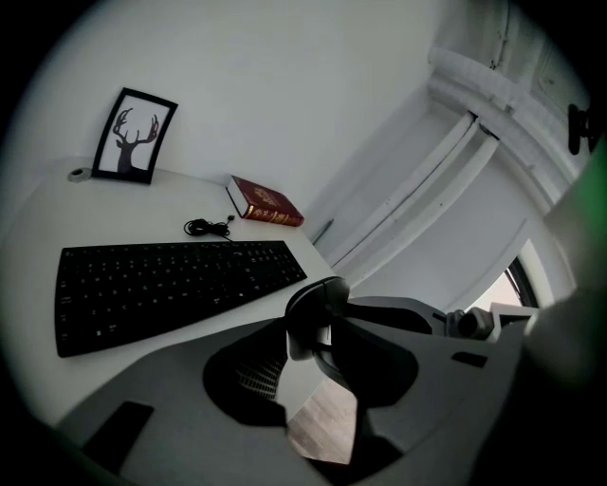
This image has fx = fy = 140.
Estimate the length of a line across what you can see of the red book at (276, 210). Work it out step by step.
Actual size ≈ 28.4 cm
Opposite edges: (229, 194), (303, 220)
Apparent size = √((303 − 229)² + (220 − 194)²) = 78 px
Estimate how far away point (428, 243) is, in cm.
68.3
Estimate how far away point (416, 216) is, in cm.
63.6
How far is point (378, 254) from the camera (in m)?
0.748
